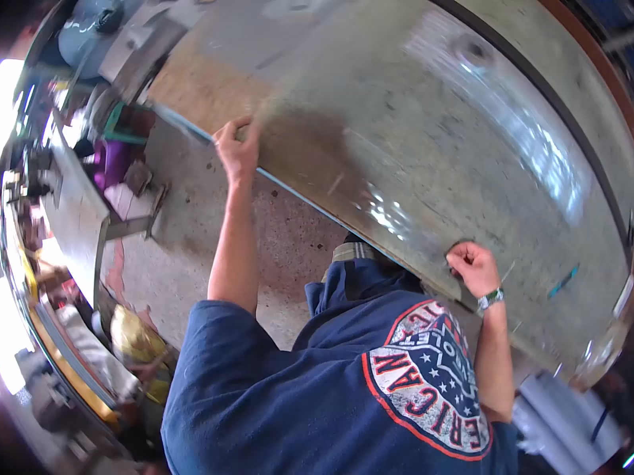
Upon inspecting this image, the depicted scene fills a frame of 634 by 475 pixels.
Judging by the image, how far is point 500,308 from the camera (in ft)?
1.025

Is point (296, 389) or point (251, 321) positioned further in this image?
point (251, 321)

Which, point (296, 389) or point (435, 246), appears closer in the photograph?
point (296, 389)

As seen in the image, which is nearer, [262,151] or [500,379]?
[500,379]

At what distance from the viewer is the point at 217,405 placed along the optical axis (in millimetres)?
154

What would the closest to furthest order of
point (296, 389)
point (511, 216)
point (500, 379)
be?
point (296, 389), point (500, 379), point (511, 216)

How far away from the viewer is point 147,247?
1.483 meters

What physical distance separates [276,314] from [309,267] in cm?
38.5

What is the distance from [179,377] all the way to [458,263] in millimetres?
464

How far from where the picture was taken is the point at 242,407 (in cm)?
16.0

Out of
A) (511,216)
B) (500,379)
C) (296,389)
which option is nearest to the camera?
(296,389)

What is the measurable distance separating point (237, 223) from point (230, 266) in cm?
7.4

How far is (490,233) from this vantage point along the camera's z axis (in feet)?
1.376

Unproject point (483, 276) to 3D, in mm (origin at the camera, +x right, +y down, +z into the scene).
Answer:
(286, 69, 346)

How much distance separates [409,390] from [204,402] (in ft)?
0.600

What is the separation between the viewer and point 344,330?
1.094 ft

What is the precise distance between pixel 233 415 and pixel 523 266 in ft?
2.047

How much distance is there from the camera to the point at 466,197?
41.0 cm

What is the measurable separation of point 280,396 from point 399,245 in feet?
1.150

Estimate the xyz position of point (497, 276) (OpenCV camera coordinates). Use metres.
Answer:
(0.319, 0.072, 0.342)

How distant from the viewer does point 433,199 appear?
42.0 centimetres

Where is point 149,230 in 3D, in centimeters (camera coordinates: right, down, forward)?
(-118.7, -4.6, 141.9)

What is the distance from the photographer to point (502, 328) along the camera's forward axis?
11.88 inches
